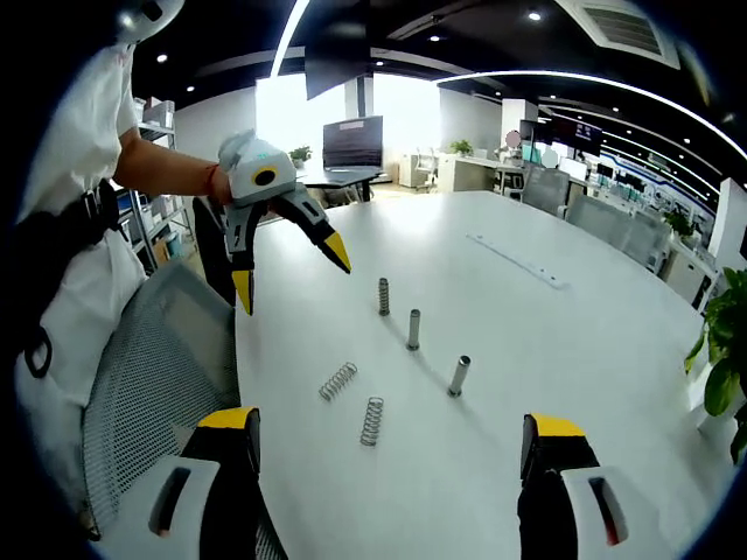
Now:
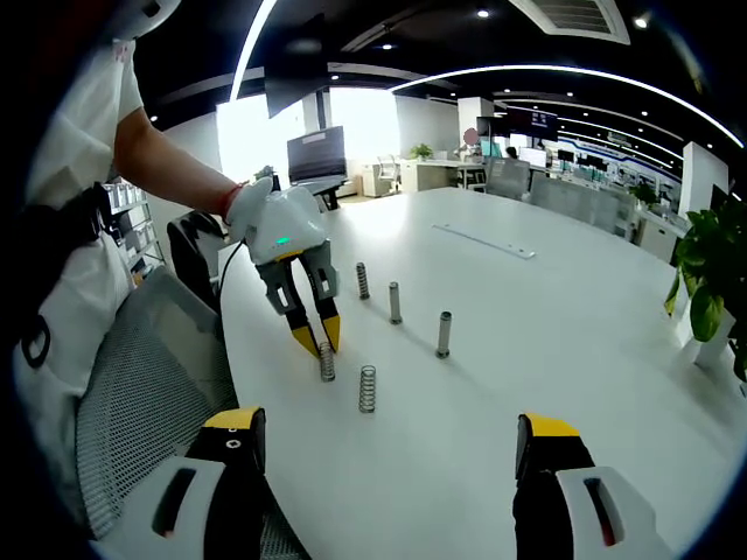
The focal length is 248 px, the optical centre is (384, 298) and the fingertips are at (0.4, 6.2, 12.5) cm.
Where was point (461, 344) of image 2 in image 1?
[476, 385]
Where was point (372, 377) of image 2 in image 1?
[379, 409]
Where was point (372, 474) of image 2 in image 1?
[364, 505]
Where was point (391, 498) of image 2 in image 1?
[377, 529]
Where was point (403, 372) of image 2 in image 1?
[411, 407]
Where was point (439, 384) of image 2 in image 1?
[447, 424]
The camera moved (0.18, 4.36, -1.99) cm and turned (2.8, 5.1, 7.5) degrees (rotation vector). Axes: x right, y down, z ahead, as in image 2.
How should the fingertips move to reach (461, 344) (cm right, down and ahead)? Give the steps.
Match in image 1: (476, 385)
Lens distortion: too large to triangulate
Depth by eye ≈ 29.0 cm
Right of the camera ≈ 9.4 cm
Down from the camera ≈ 5.7 cm
Offset = (right, down, depth) - fingertips = (9.4, 5.7, 29.0) - (0.4, 6.2, 12.5) = (9.0, -0.5, 16.5) cm
Between the fingers? no
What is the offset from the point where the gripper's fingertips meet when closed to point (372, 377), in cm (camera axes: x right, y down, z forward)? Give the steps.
Match in image 1: (379, 409)
Lens distortion: too large to triangulate
Depth by eye ≈ 25.7 cm
Right of the camera ≈ -1.2 cm
Down from the camera ≈ 8.5 cm
Offset = (right, down, depth) - fingertips = (-1.2, 8.5, 25.7) - (0.4, 6.2, 12.5) = (-1.6, 2.3, 13.2) cm
Between the fingers? no
